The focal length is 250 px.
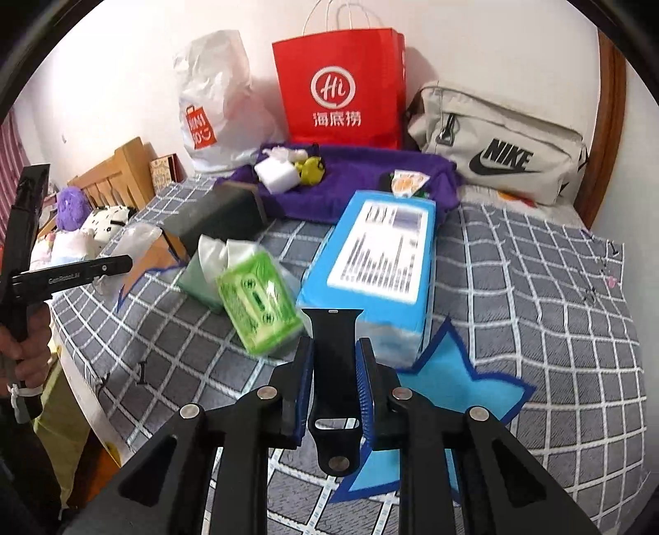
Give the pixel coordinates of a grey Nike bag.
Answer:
(503, 152)

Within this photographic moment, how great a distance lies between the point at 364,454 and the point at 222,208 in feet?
0.930

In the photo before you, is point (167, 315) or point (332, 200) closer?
point (167, 315)

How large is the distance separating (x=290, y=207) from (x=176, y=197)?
12.61 inches

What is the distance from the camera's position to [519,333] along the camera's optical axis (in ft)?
0.574

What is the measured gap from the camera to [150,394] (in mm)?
176

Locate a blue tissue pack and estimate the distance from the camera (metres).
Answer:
(383, 264), 0.186 metres

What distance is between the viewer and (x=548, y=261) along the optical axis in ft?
0.816

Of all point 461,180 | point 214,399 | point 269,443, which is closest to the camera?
point 269,443

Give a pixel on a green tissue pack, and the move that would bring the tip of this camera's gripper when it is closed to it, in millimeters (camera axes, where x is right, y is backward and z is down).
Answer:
(260,305), offset (-62, -70, -16)

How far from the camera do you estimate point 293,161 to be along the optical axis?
1.243 feet

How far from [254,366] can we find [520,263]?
0.312m

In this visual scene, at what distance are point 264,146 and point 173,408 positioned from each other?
482 millimetres

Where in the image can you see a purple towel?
(358, 177)

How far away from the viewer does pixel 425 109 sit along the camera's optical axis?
35.4 cm

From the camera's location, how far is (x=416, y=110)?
404 millimetres

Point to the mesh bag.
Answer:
(136, 239)

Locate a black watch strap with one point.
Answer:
(335, 371)

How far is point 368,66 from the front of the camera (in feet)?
1.026

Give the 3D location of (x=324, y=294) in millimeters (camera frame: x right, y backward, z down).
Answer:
(-7, -174, 10)

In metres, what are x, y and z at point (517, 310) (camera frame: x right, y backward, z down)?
(0.172, -0.193, 0.028)

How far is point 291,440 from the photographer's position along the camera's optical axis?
0.062 meters
